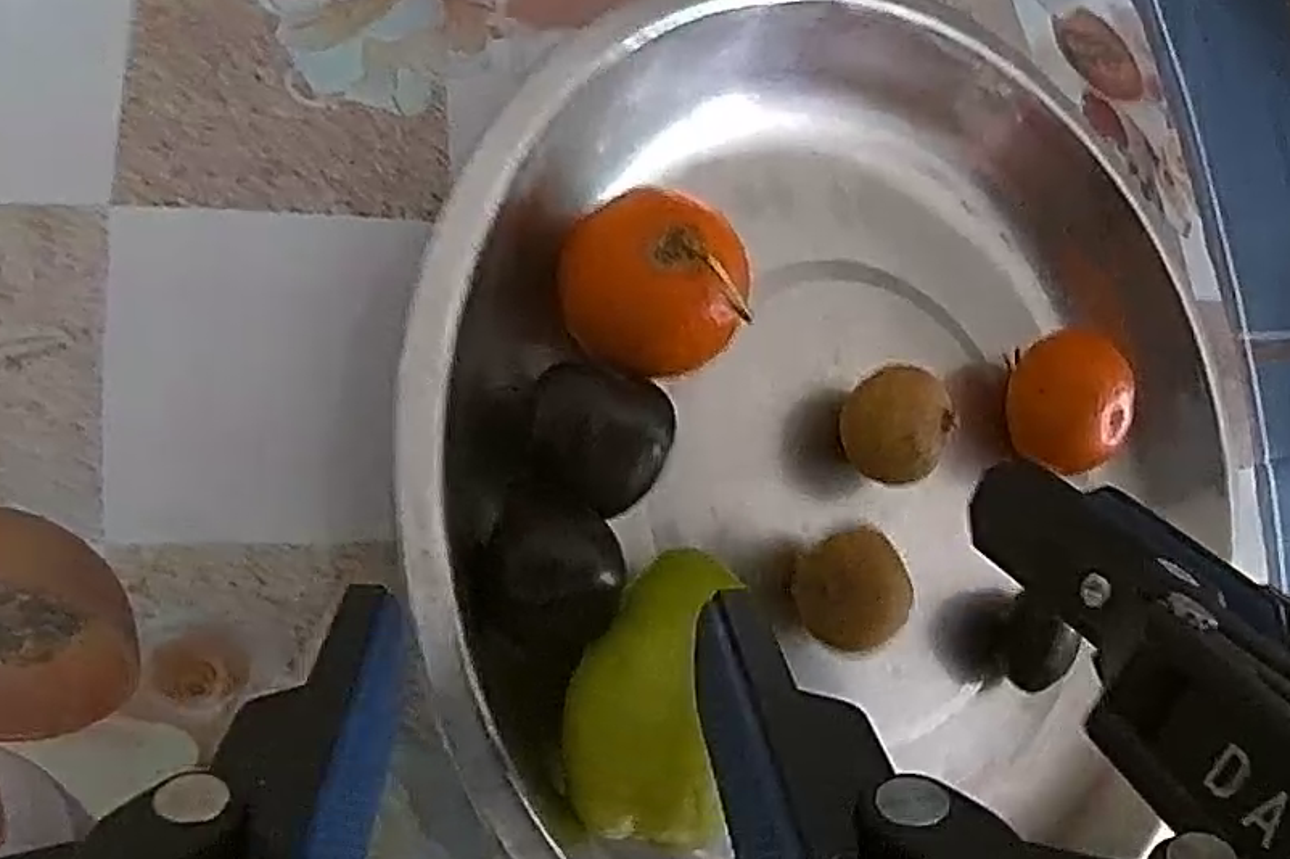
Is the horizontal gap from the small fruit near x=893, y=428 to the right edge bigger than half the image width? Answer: no
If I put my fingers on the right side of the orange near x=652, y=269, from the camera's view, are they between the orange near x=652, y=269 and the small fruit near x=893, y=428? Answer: yes
